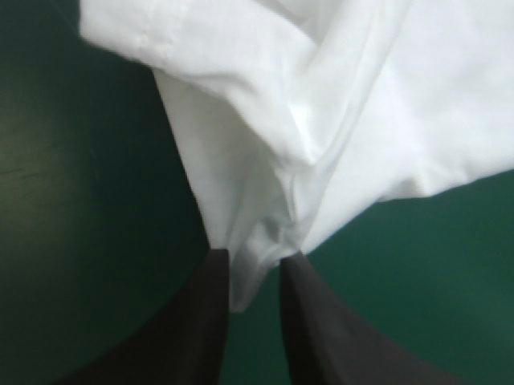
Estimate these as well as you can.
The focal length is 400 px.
Input: In the wrist cam, what up/down offset separates the end effector's pointing axis from the T-shirt @ column 321, row 112? Use a full sentence.
Output: In the wrist camera image, the vertical offset of the T-shirt @ column 321, row 112 from the gripper's pointing line is 52 millimetres up.
Input: Left or right of the gripper: the T-shirt @ column 321, row 112? Use a full sentence.
Output: To grasp the T-shirt @ column 321, row 112, the jaws have to slide right.
